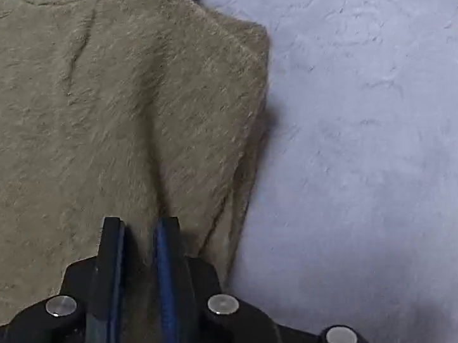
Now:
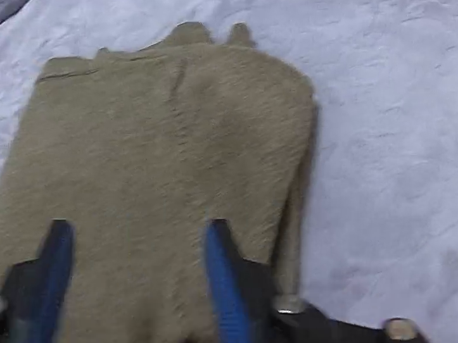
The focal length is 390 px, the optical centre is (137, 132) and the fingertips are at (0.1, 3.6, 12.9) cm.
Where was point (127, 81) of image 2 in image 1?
[32, 35]
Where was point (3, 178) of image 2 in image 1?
out of view
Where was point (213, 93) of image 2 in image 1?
[128, 59]
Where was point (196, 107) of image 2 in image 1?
[107, 76]
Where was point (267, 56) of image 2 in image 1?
[199, 7]
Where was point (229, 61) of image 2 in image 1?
[150, 15]
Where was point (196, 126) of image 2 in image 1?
[106, 100]
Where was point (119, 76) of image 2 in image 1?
[25, 26]
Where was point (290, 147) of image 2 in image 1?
[230, 131]
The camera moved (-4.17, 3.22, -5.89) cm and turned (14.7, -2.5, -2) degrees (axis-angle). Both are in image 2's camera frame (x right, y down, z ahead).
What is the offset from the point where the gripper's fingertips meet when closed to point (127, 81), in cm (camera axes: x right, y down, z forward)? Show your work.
In image 1: (32, 35)
Lens distortion: small
Corrected for the turn = (32, 35) rotated by (-14.7, 2.5, 2) degrees = (55, 134)
Parallax in x = 55 - 127 = -72 px
Pixels from centre = 55 - 137 = -82 px
Depth = (focal length * move right - pixels from centre * move ahead) / parallax = (390 * (-4.17) - (-82) * (-5.89)) / (-72) = (-1626.3 - 482.98) / (-72) = -2109.28 / (-72) = 29.3 cm
Right of the camera = (x - centre x) * depth / focal length = (127 - 137) * 29.3 / 390 = -0.8 cm
Down from the camera = (y - centre y) * depth / focal length = (81 - 132) * 29.3 / 390 = -3.8 cm
From the fingertips = (right, down, depth) - fingertips = (-0.8, -3.8, 29.3) - (0.1, 3.6, 12.9) = (-0.9, -7.4, 16.4) cm
Between the fingers? no
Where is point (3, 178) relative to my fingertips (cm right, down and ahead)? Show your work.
In image 1: out of view, so can't triangulate
Estimated depth ≈ 28.1 cm
Right of the camera ≈ -10.1 cm
Down from the camera ≈ 3.4 cm
From the fingertips = (right, down, depth) - fingertips = (-10.1, 3.4, 28.1) - (0.1, 3.6, 12.9) = (-10.2, -0.2, 15.2) cm
Between the fingers? no
